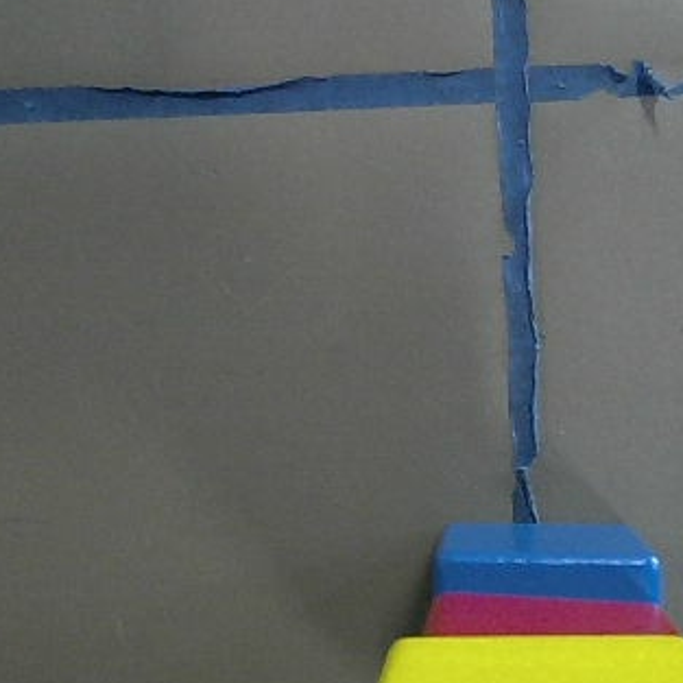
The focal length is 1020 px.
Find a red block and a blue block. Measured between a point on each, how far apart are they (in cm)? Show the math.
Red block: at (457, 612), depth ≈ 20.6 cm
Blue block: at (561, 561), depth ≈ 22.0 cm
Gap across the image ≈ 2.3 cm
Depth gap = 22.0 − 20.6 = 1.4 cm
Distance = √(gap across the image² + depth gap²) = √(2.3² + 1.4²) = 2.7 cm
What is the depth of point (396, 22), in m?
0.283
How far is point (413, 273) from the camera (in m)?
0.277
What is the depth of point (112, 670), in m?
0.270
